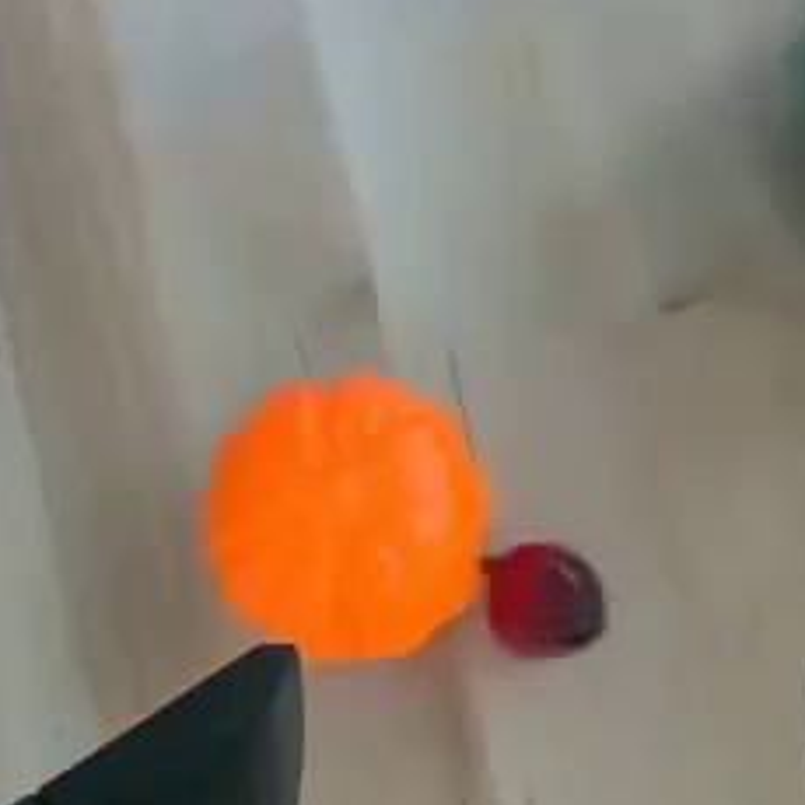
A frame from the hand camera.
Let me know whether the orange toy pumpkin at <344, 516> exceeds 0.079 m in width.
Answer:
No.
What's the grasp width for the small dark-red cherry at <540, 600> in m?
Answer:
It's about 0.022 m across.
